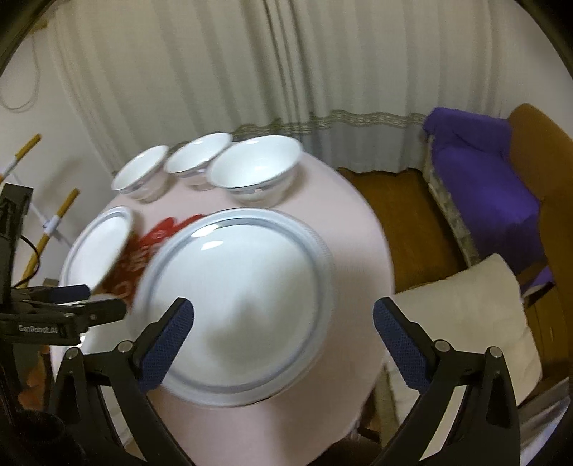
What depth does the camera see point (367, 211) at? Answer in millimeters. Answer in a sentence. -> Its depth is about 243 millimetres.
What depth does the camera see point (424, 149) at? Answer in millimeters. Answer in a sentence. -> Its depth is about 1075 millimetres.
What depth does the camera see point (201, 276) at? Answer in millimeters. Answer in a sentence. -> Its depth is about 226 millimetres.
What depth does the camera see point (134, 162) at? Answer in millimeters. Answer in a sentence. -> Its depth is about 352 millimetres.
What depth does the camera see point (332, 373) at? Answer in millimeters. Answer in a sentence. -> Its depth is about 145 millimetres.
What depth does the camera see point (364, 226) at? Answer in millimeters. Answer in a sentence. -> Its depth is about 230 millimetres.
